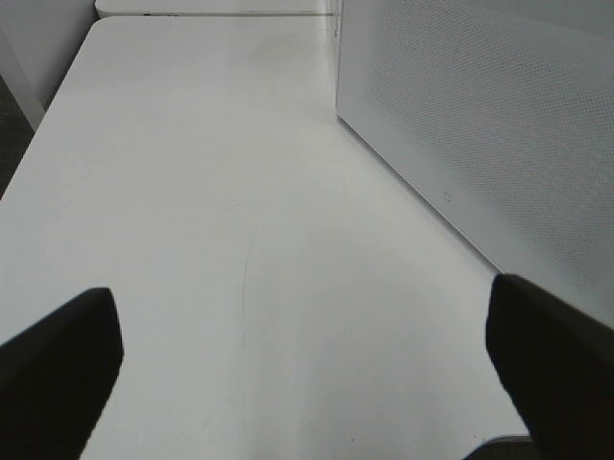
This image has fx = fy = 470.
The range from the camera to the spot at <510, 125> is 33.6 centimeters.
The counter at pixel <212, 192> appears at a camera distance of 48.4 centimeters.
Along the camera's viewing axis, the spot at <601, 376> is 8.1 centimeters out.
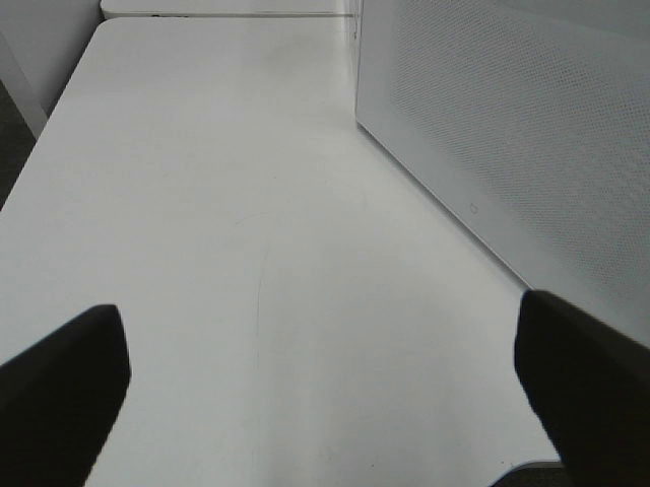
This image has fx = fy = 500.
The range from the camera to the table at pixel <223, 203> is 48.4 centimeters.
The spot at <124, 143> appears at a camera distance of 54.0 centimeters.
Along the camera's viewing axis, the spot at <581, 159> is 31.7 centimeters out.
